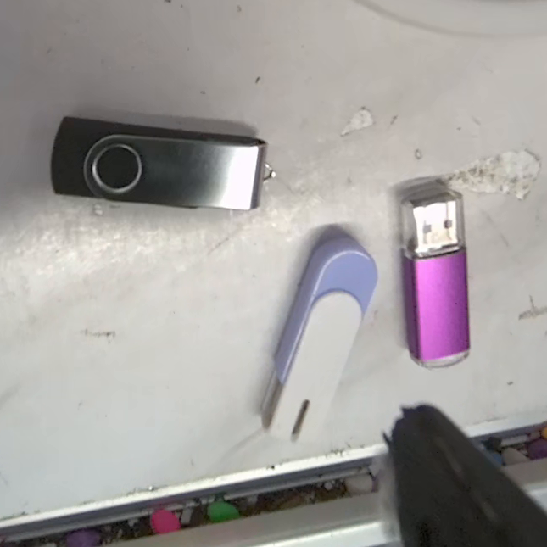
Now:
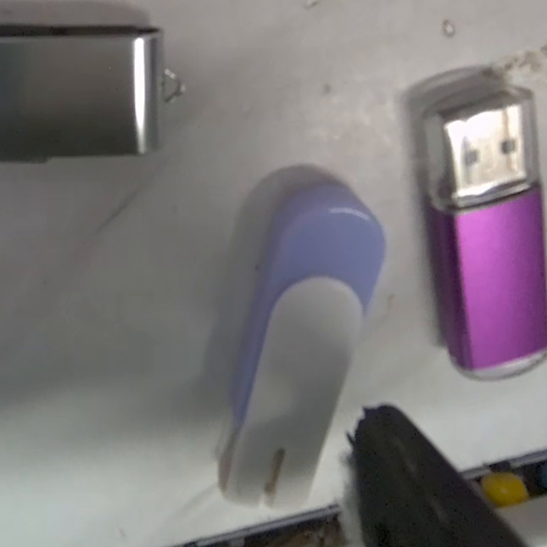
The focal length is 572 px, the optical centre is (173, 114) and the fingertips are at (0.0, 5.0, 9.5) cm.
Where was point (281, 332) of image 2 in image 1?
[314, 326]
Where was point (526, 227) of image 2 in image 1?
[456, 273]
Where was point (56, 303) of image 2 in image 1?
[177, 296]
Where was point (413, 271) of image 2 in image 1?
[391, 296]
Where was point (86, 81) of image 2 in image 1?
[227, 167]
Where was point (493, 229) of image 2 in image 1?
[437, 272]
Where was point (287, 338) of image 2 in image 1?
[316, 331]
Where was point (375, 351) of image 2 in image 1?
[366, 345]
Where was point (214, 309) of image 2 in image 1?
[271, 308]
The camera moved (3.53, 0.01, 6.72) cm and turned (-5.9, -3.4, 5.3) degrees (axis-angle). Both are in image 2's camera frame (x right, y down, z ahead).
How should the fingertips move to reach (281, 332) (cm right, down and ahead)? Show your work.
Match in image 1: (314, 326)
Lens distortion: small, but non-square pixels can throw off triangulation
Depth ≈ 9.8 cm
Right of the camera ≈ 1.9 cm
Down from the camera ≈ 3.5 cm
From the fingertips = (right, down, depth) - fingertips = (1.9, 3.5, 9.8) - (0.0, 5.0, 9.5) = (1.9, -1.5, 0.3) cm
Is that point where the fingertips would close? maybe
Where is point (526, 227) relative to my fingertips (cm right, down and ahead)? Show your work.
Match in image 1: (456, 273)
Lens distortion: small, but non-square pixels can throw off triangulation
Depth ≈ 9.7 cm
Right of the camera = (x - centre x) · depth / focal length = (526 - 173) · 9.7 / 572 = 6.0 cm
Down from the camera = (y - centre y) · depth / focal length = (227 - 114) · 9.7 / 572 = 1.9 cm
From the fingertips = (right, down, depth) - fingertips = (6.0, 1.9, 9.7) - (0.0, 5.0, 9.5) = (6.0, -3.1, 0.2) cm
Is that point where the fingertips would close? no
